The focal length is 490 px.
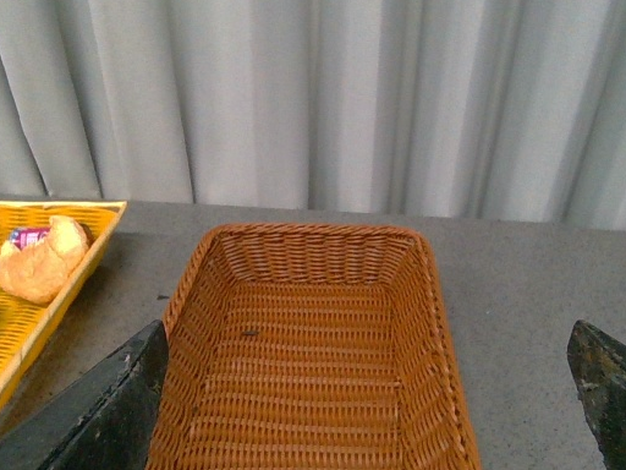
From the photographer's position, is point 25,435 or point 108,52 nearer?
point 25,435

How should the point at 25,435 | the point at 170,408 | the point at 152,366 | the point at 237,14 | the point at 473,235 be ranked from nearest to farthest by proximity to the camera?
the point at 25,435, the point at 152,366, the point at 170,408, the point at 237,14, the point at 473,235

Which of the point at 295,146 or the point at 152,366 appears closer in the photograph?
the point at 152,366

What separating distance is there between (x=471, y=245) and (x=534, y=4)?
0.993 feet

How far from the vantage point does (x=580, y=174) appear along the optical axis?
0.673 meters

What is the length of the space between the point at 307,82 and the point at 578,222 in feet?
1.438

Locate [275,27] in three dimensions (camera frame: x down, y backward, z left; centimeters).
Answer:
(-24.7, -57.2, 4.4)

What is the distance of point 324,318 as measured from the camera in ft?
1.613

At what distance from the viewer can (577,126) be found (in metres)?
0.609

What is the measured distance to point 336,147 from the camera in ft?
2.197

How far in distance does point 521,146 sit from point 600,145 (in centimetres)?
10.7

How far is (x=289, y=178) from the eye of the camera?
690 millimetres

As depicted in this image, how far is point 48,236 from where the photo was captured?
0.514m

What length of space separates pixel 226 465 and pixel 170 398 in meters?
0.066

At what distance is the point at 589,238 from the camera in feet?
2.134

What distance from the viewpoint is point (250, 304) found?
512mm

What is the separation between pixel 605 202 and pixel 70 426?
2.431 ft

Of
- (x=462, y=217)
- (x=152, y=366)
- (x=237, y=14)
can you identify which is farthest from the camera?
(x=462, y=217)

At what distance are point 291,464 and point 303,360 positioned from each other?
0.102 metres

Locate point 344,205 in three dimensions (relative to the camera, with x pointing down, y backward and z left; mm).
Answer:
(-44, -716, -46)

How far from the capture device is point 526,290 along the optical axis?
1.805 ft

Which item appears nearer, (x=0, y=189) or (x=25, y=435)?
(x=25, y=435)

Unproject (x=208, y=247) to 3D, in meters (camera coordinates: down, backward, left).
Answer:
(0.013, -0.505, 0.108)
